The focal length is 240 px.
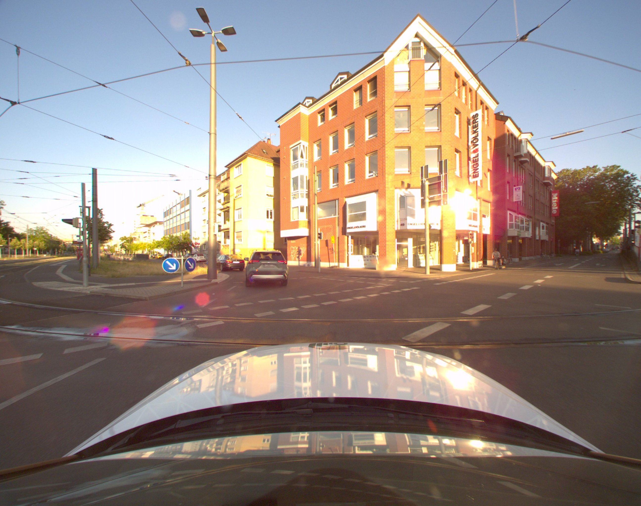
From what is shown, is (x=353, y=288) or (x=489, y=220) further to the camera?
(x=489, y=220)

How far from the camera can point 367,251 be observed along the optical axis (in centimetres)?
2635

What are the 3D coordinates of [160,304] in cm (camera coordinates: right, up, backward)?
(-475, -151, -694)

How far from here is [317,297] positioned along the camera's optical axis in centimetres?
793

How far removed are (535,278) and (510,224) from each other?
2012 centimetres

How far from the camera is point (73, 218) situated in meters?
10.1

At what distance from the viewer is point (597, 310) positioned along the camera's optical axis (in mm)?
5765

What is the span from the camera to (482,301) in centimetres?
710

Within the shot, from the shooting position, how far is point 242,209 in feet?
112

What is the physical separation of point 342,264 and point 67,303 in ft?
58.9

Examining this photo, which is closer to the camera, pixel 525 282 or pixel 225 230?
pixel 525 282

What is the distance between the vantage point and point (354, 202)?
2085 centimetres

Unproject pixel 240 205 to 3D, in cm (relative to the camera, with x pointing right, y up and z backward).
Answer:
(-1234, 666, -3483)

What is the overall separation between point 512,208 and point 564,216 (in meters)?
40.0

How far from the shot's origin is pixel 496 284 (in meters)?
10.8

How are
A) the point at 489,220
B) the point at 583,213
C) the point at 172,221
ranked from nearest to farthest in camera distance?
the point at 489,220 < the point at 583,213 < the point at 172,221

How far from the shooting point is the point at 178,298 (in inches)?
307

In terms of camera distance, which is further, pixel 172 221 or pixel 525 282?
pixel 172 221

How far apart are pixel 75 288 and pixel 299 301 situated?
10.2m

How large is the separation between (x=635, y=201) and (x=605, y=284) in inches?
2731

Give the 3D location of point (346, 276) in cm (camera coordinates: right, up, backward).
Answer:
(138, -161, -1561)

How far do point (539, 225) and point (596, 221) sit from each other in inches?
860

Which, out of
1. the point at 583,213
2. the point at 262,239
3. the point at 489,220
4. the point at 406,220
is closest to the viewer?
the point at 406,220
